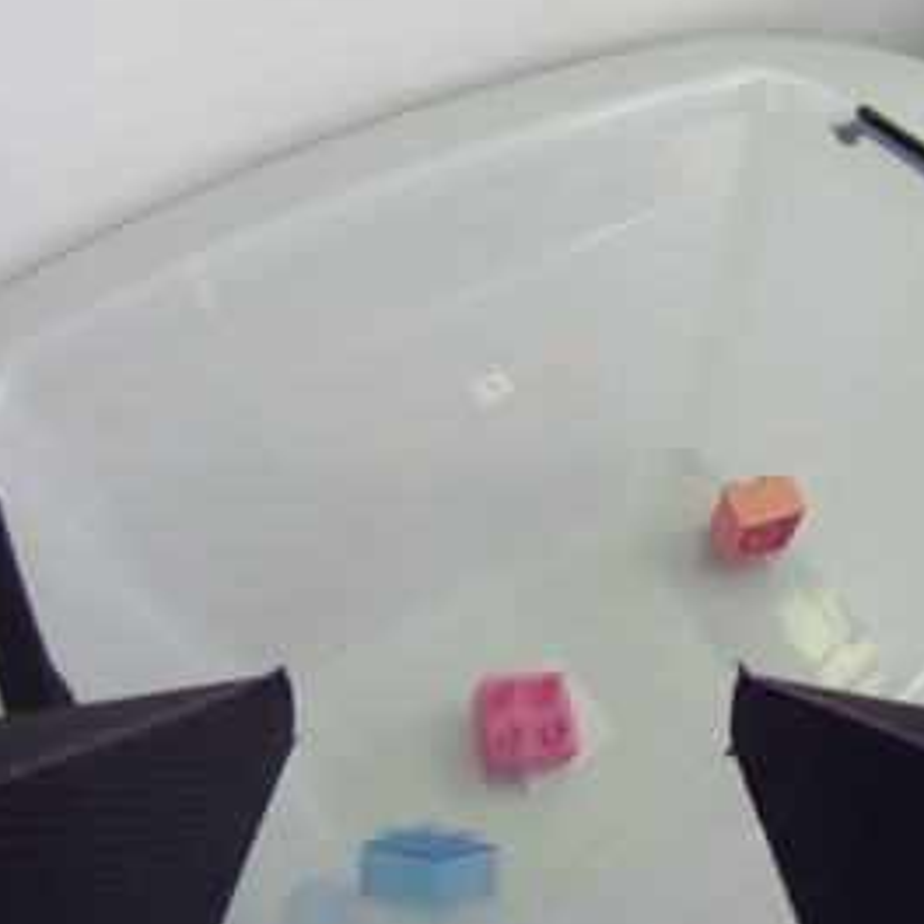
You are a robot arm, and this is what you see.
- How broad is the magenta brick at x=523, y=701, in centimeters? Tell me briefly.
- From the image, the width of the magenta brick at x=523, y=701 is estimated at 3.5 cm.
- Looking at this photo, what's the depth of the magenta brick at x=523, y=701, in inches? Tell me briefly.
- The magenta brick at x=523, y=701 appears at a camera distance of 11.4 in.
